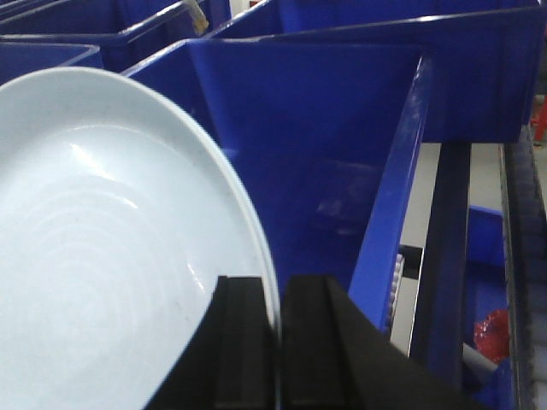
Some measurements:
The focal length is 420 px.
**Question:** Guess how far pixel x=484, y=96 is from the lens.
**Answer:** ~55.1 centimeters.

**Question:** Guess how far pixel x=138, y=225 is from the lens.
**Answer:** ~16.1 centimeters.

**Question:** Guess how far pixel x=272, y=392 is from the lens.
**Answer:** ~7.8 centimeters.

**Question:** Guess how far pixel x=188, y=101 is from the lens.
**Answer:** ~63.4 centimeters.

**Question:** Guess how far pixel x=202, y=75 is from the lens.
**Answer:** ~63.6 centimeters.

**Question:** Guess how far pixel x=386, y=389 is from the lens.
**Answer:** ~6.9 centimeters.

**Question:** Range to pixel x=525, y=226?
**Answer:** ~49.8 centimeters.

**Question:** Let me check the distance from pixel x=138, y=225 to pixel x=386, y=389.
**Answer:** ~11.6 centimeters.

